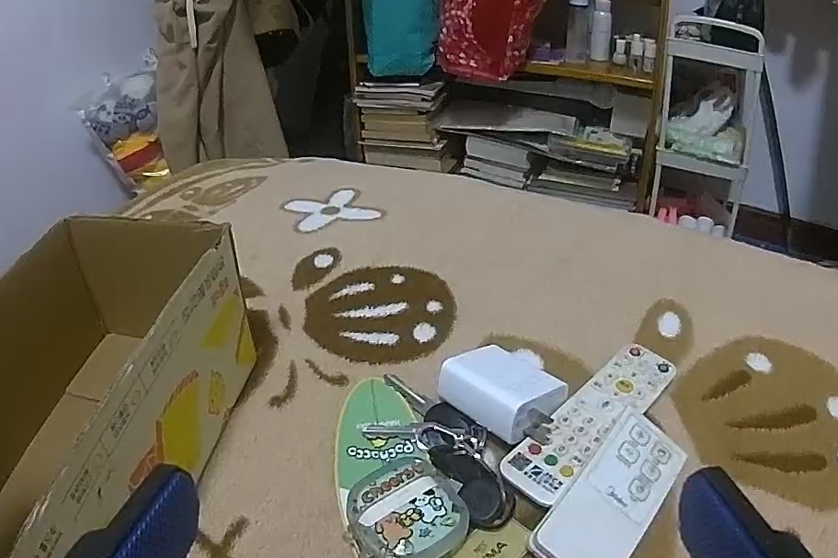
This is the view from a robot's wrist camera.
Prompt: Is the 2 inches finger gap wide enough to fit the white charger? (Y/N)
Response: N.

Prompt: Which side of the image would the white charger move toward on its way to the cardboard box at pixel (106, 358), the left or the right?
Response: Left.

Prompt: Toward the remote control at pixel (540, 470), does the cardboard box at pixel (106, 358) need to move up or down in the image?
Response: Down.

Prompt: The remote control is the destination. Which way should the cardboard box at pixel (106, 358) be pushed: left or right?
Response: Right.

